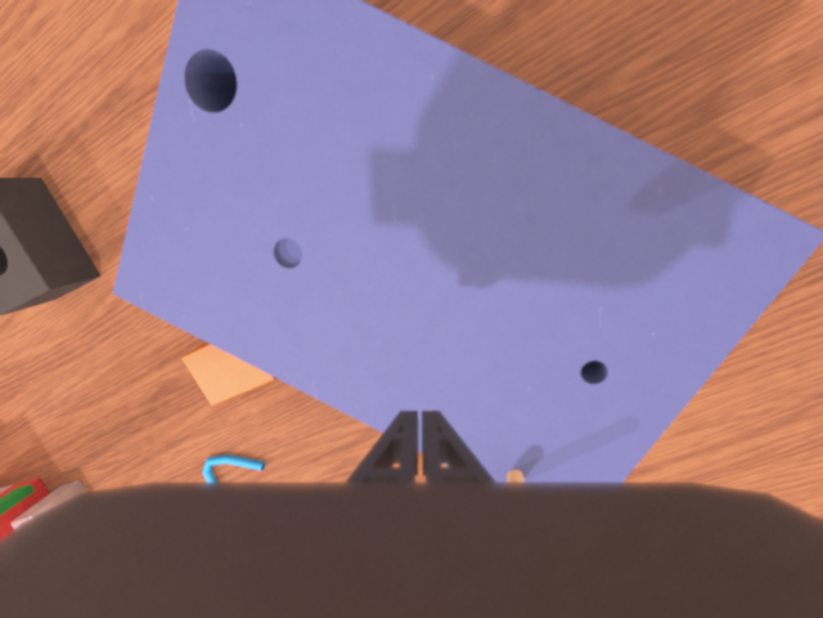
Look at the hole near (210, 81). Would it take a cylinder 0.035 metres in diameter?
no
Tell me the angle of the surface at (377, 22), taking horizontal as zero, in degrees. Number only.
0
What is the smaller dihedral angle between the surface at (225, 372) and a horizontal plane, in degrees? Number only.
0
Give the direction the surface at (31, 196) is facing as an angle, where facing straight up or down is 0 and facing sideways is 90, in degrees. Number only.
90
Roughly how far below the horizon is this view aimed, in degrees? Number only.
70
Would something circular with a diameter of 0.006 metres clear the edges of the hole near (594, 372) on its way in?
yes
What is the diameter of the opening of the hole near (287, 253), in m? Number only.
0.011
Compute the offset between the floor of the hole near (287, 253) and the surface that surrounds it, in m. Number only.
0.003
